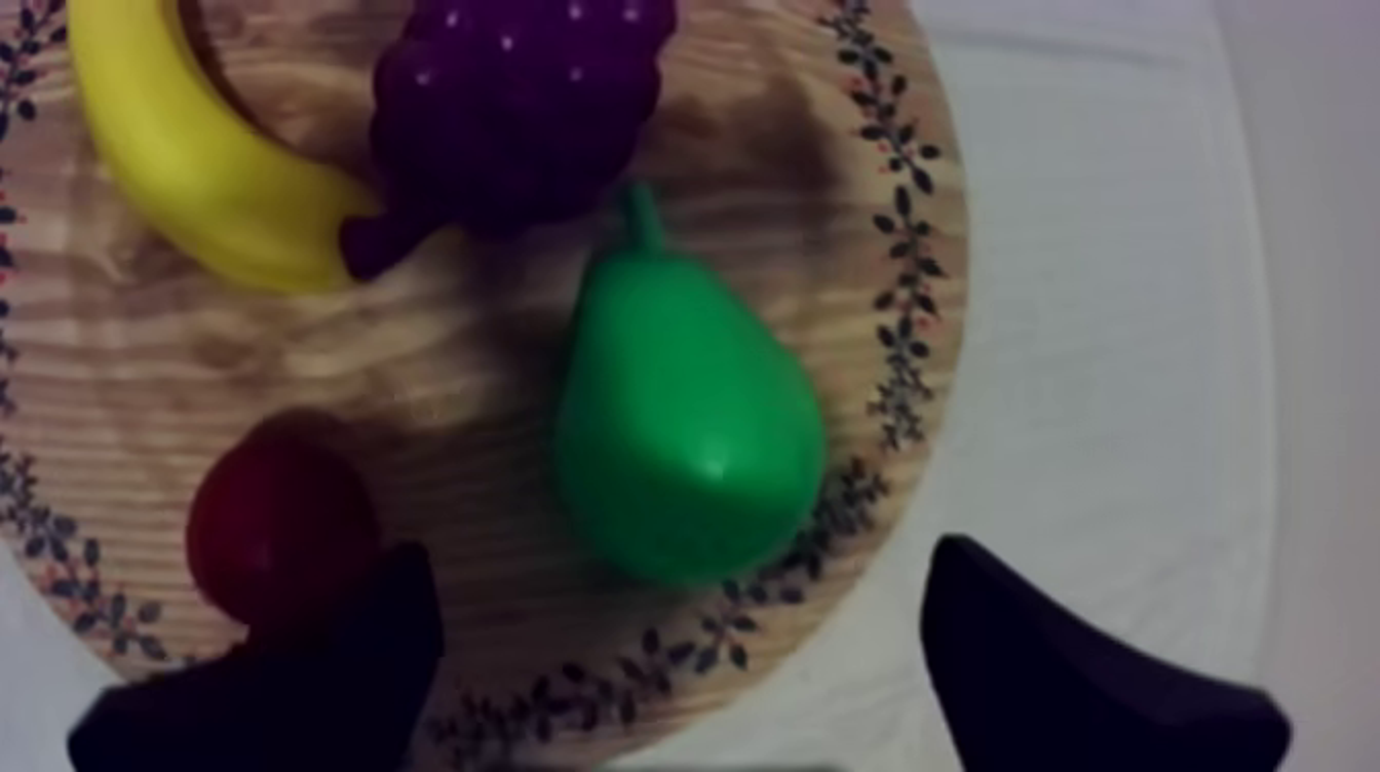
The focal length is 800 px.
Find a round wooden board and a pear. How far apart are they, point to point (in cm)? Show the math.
Round wooden board: at (797, 159), depth ≈ 21.8 cm
Pear: at (693, 446), depth ≈ 16.1 cm
Difference across the image ≈ 8.1 cm
Depth difference = 21.8 - 16.1 = 5.7 cm
Distance = sqrt(difference across the image^2 + depth difference^2) = sqrt(8.1^2 + 5.7^2) = 9.9 cm
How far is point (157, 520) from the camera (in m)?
0.17
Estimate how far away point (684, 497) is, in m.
0.16
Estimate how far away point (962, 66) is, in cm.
23.9
